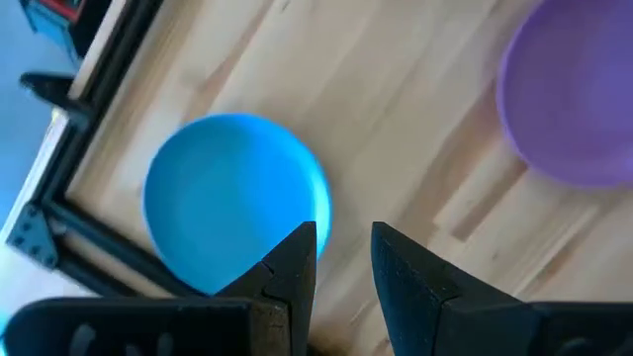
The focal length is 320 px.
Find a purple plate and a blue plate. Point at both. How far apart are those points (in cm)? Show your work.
Purple plate: at (566, 75), depth: about 30.9 cm
Blue plate: at (235, 184), depth: about 35.0 cm
Gap across the image: about 34.8 cm
Depth gap = 35.0 - 30.9 = 4.1 cm
Distance = sqrt(gap across the image^2 + depth gap^2) = sqrt(34.8^2 + 4.1^2) = 35.0 cm
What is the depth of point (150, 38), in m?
0.329
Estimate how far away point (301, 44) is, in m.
0.322
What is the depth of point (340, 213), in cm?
35.4
